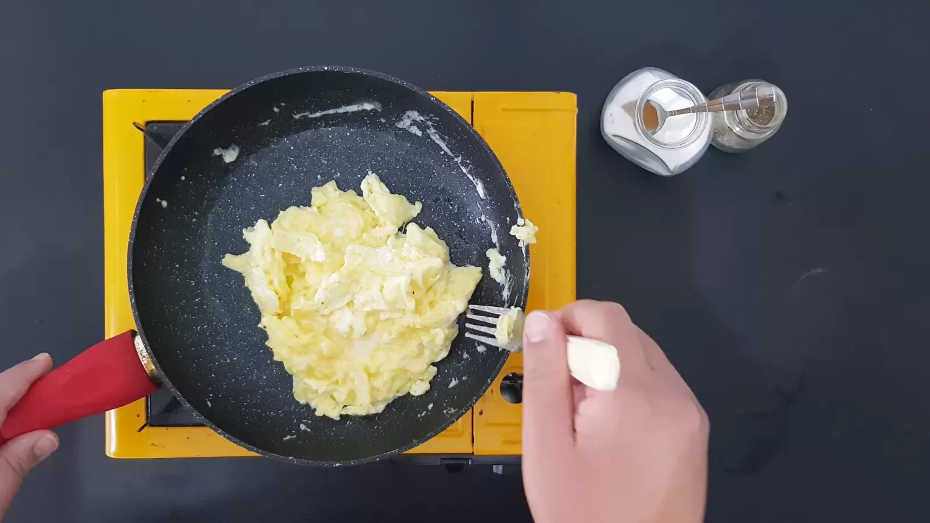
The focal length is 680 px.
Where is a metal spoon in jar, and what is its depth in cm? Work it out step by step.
Position in the image: (711, 106)
Edges: (643, 118), (774, 94)
Size in the image = √((774 − 643)² + (118 − 94)²) = 133 px
True size ≈ 10.0 cm
Distance = focal length × true size / size in the image = 680 × 10.0 / 133 = 51.1 cm
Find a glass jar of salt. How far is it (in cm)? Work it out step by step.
Position in the image: (646, 125)
Edges: (614, 86), (698, 158)
Size in the image = √((698 − 614)² + (158 − 86)²) = 111 px
True size ≈ 8.9 cm
Distance = focal length × true size / size in the image = 680 × 8.9 / 111 = 54.5 cm
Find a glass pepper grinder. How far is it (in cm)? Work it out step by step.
Position in the image: (746, 119)
Edges: (711, 142), (784, 93)
Size in the image = √((784 − 711)² + (142 − 93)²) = 88 px
True size ≈ 7.1 cm
Distance = focal length × true size / size in the image = 680 × 7.1 / 88 = 54.9 cm
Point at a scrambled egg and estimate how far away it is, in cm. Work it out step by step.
Position in the image: (356, 297)
Edges: (301, 207), (413, 394)
Size in the image = √((413 − 301)² + (394 − 207)²) = 218 px
True size ≈ 15.8 cm
Distance = focal length × true size / size in the image = 680 × 15.8 / 218 = 49.3 cm
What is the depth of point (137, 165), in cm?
50.0
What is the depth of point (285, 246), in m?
0.486
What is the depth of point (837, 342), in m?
0.599
